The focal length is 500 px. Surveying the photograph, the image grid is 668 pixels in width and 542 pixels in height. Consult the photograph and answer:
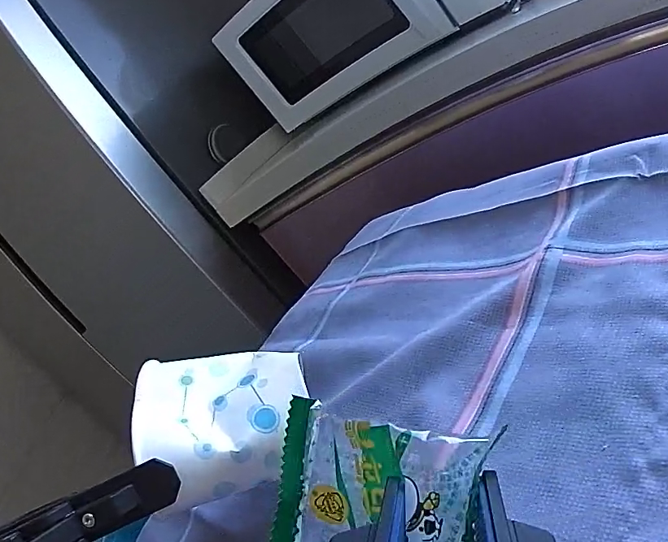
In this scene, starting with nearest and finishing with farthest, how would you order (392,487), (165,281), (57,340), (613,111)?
(392,487), (613,111), (165,281), (57,340)

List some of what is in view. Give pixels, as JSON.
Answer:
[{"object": "torn green-and-clear snack wrapper", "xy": [357, 477]}]

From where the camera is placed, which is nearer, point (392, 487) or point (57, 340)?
point (392, 487)

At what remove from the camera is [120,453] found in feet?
4.78

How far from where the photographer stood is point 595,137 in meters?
0.51

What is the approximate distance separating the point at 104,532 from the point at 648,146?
13.28 inches

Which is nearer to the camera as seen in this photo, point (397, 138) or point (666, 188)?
point (666, 188)

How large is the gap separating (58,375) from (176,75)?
3.136ft

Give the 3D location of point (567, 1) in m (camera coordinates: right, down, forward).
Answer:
(0.234, -0.317, 0.458)

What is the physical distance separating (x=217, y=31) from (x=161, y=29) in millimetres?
146

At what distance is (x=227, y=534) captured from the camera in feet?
0.80

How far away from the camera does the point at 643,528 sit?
0.365 feet

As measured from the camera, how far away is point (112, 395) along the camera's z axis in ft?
4.08

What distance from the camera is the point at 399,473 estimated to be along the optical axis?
0.11 metres

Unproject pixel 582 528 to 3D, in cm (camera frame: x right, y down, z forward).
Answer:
(7.6, 7.9, 12.5)

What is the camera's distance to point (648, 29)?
1.349 feet

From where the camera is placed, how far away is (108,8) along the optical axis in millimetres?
774

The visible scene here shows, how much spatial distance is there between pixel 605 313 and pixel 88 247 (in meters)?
0.88
